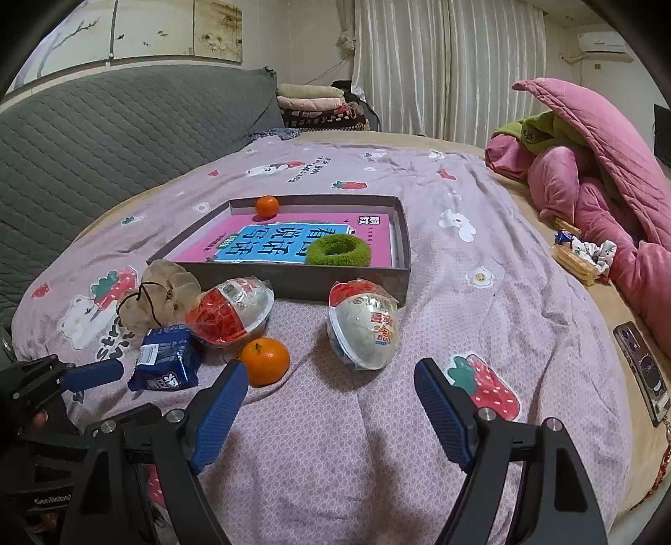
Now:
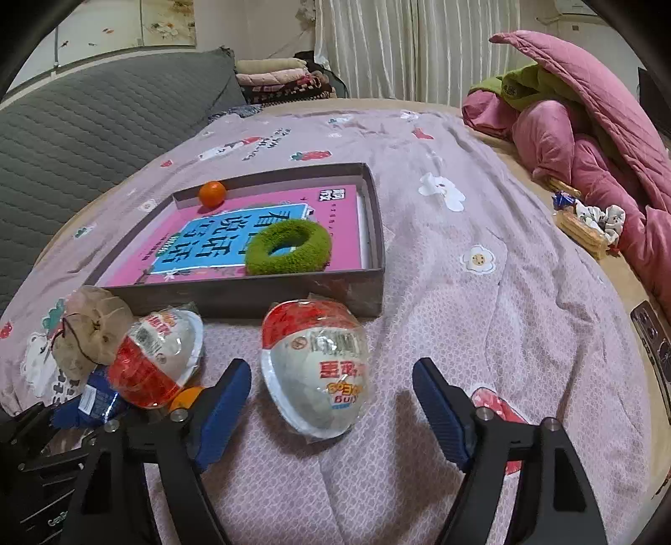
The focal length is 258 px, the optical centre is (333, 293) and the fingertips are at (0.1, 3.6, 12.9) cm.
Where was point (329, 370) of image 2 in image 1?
[376, 317]
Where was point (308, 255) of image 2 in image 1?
[357, 257]
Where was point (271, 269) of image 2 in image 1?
[330, 262]
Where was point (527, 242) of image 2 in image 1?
[522, 267]
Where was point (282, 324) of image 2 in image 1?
[345, 291]
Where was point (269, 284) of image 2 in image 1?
[328, 273]
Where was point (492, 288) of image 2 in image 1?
[489, 297]
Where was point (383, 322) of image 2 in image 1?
[406, 308]
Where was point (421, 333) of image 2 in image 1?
[432, 318]
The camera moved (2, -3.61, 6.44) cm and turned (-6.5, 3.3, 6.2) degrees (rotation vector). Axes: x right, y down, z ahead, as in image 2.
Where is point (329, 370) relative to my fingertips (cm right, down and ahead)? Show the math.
Same point in image 1: (376, 317)
Lens distortion: small
Without the rotation = (376, 317) rotated by (6.5, -3.3, -6.2) degrees = (361, 284)
Shift in y = 284 - 370 = -86 px
Pixels from centre = 284 - 293 = -9 px
Depth = (focal length * move down - pixels from centre * move ahead) / shift = (258 * (-3.61) - (-9) * 6.44) / (-86) = (-931.38 - (-57.96)) / (-86) = -873.42 / (-86) = 10.2 cm
Right of the camera = (x - centre x) * depth / focal length = (329 - 333) * 10.2 / 258 = -0.2 cm
Down from the camera = (y - centre y) * depth / focal length = (370 - 293) * 10.2 / 258 = 3.0 cm
From the fingertips = (right, down, depth) - fingertips = (-0.2, 3.0, 10.2) - (0.1, 3.6, 12.9) = (-0.3, -0.6, -2.7) cm
Between the fingers? maybe
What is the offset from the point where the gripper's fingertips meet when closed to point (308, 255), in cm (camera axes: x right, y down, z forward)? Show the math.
Same point in image 1: (357, 257)
Lens distortion: small
Without the rotation = (357, 257) rotated by (6.5, -3.3, -6.2) degrees = (337, 225)
Shift in y = 225 - 255 = -30 px
Pixels from centre = 225 - 293 = -68 px
Depth = (focal length * move down - pixels from centre * move ahead) / shift = (258 * (-3.61) - (-68) * 6.44) / (-30) = (-931.38 - (-437.92)) / (-30) = -493.46 / (-30) = 16.4 cm
Right of the camera = (x - centre x) * depth / focal length = (308 - 333) * 16.4 / 258 = -1.6 cm
Down from the camera = (y - centre y) * depth / focal length = (255 - 293) * 16.4 / 258 = -2.4 cm
From the fingertips = (right, down, depth) - fingertips = (-1.6, -2.4, 16.4) - (0.1, 3.6, 12.9) = (-1.7, -6.0, 3.5) cm
Between the fingers? no
